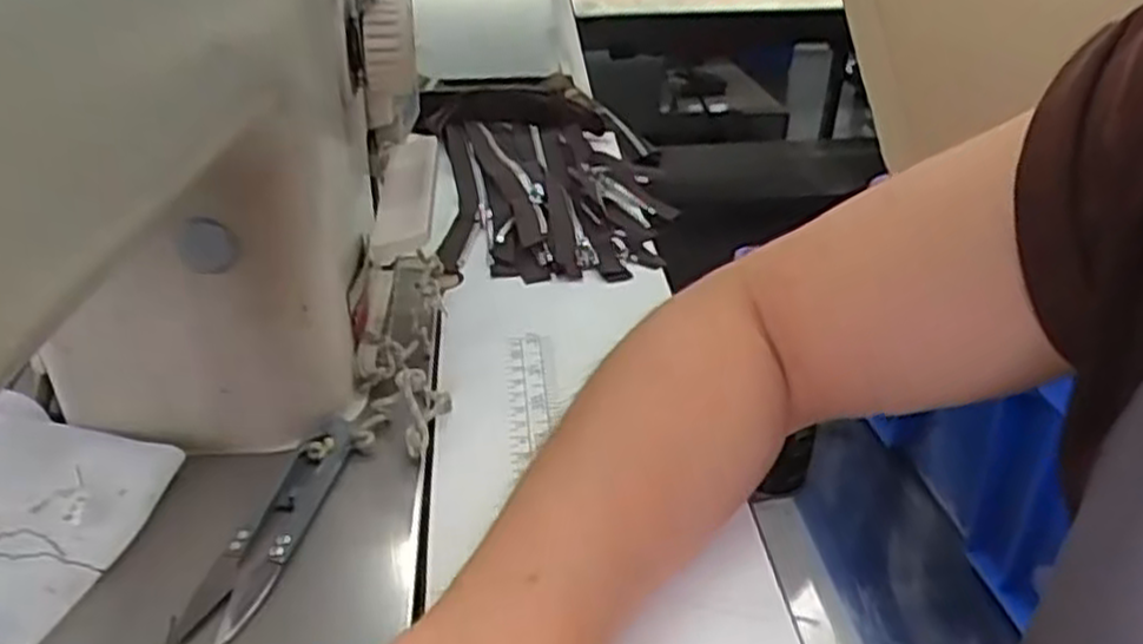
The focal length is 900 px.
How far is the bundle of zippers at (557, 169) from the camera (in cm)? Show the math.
Opposite edges: (422, 93), (662, 264)
Real span ≈ 19.0 cm
Apparent span = √((662 - 422)² + (264 - 93)²) = 295 px
Distance from the camera = focal length · real span / apparent span = 900 · 19.0 / 295 = 58.0 cm
